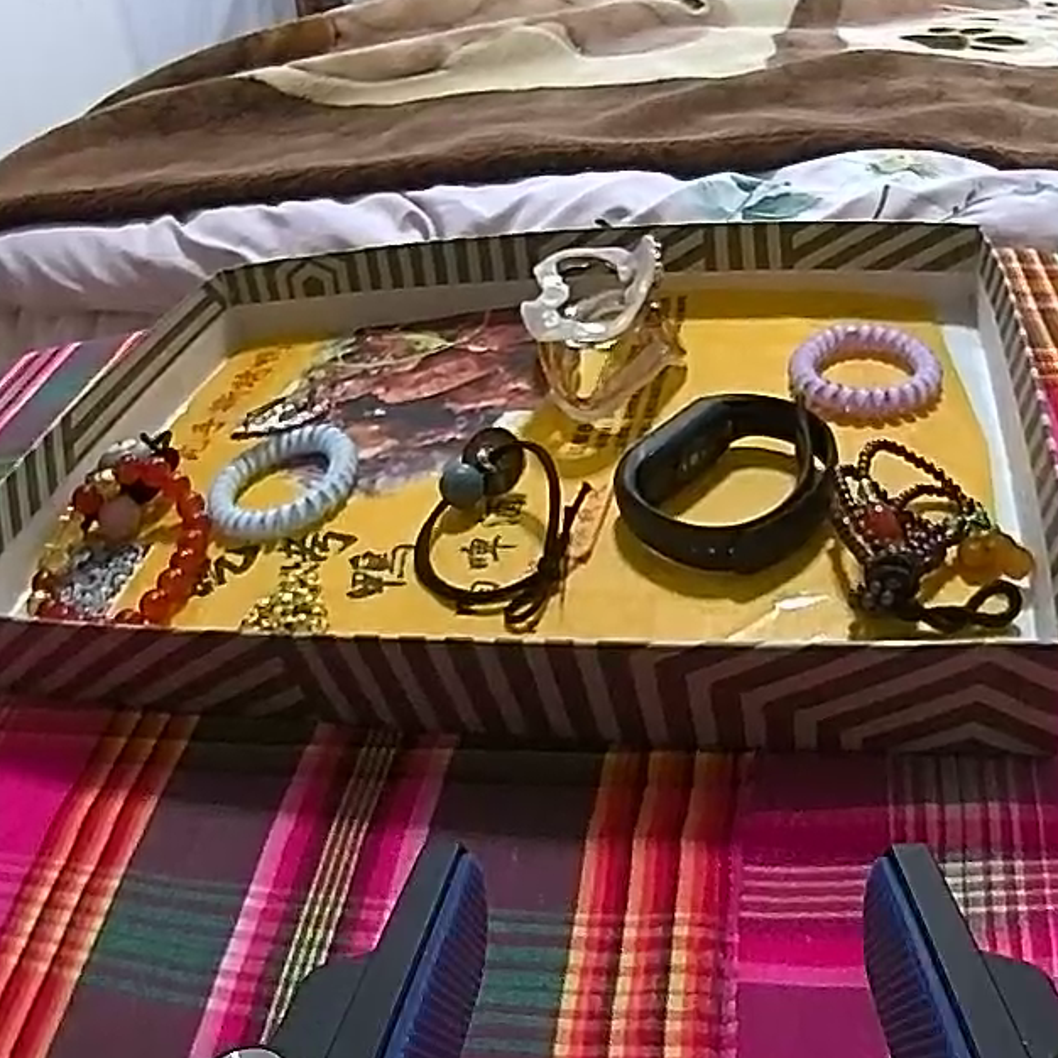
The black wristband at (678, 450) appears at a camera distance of 29 cm.
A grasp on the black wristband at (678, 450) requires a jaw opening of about 6 cm.
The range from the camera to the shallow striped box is 21 cm.
